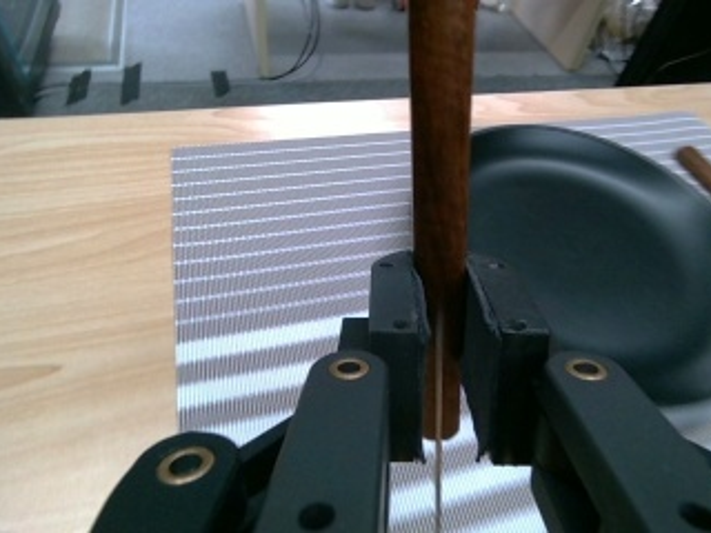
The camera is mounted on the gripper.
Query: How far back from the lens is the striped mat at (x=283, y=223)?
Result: 0.294 m
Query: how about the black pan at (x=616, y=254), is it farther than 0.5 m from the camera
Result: nope
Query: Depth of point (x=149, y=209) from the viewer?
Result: 0.293 m
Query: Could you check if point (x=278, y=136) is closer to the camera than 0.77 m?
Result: yep
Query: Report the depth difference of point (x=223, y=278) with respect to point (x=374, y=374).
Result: 0.198 m
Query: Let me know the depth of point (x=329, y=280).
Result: 0.270 m
